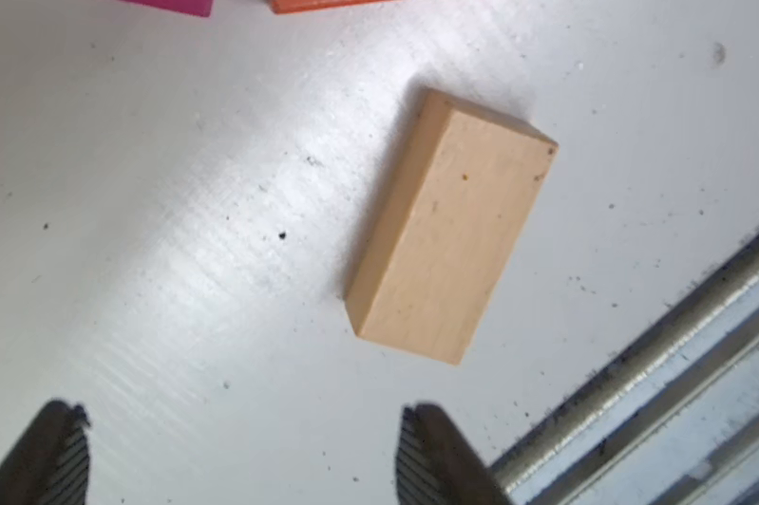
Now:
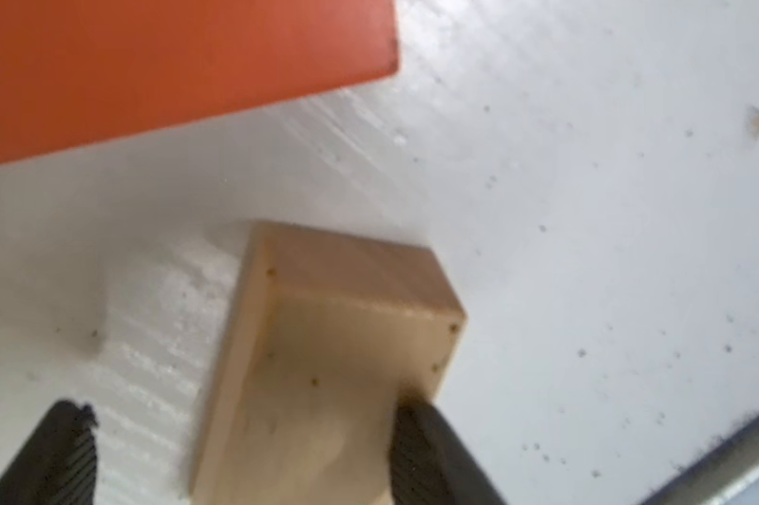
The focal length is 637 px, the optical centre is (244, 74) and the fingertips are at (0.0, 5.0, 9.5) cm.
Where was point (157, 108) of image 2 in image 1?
out of view
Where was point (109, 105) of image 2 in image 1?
out of view
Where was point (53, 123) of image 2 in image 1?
out of view
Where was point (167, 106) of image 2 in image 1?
out of view
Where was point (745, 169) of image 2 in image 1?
[710, 83]
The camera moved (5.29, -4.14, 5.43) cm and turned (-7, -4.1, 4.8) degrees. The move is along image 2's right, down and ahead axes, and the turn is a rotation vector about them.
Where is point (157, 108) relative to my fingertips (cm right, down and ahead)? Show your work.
Match in image 1: out of view, so can't triangulate
Depth ~ 7.7 cm
Right of the camera = (x - centre x) * depth / focal length = (157 - 244) * 7.7 / 637 = -1.1 cm
Down from the camera = (y - centre y) * depth / focal length = (108 - 74) * 7.7 / 637 = 0.4 cm
From the fingertips = (right, down, depth) - fingertips = (-1.1, 0.4, 7.7) - (0.0, 5.0, 9.5) = (-1.1, -4.6, -1.8) cm
Between the fingers? no
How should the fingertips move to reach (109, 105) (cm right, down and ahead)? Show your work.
Match in image 1: out of view, so can't triangulate
Depth ~ 7.7 cm
Right of the camera = (x - centre x) * depth / focal length = (109 - 244) * 7.7 / 637 = -1.6 cm
Down from the camera = (y - centre y) * depth / focal length = (105 - 74) * 7.7 / 637 = 0.4 cm
From the fingertips = (right, down, depth) - fingertips = (-1.6, 0.4, 7.7) - (0.0, 5.0, 9.5) = (-1.6, -4.6, -1.8) cm
Between the fingers? no
